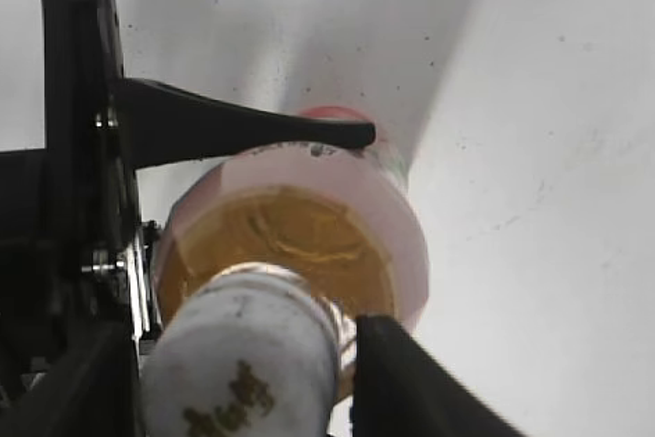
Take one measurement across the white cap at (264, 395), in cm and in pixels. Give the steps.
Physical size ≈ 2.6 cm
Endpoints: (165, 331), (325, 434)
Apparent size = √((325 − 165)² + (434 − 331)²) = 190 px
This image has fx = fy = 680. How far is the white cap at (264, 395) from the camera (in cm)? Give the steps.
Depth = focal length × physical size ÷ apparent size = 680 × 2.6 ÷ 190 = 9.3 cm
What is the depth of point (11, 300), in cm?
16.3
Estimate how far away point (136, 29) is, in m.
0.309
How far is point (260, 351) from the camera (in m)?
0.092
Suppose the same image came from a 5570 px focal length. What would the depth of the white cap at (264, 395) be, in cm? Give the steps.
Depth = focal length × physical size ÷ apparent size = 5570 × 2.6 ÷ 190 = 76.2 cm
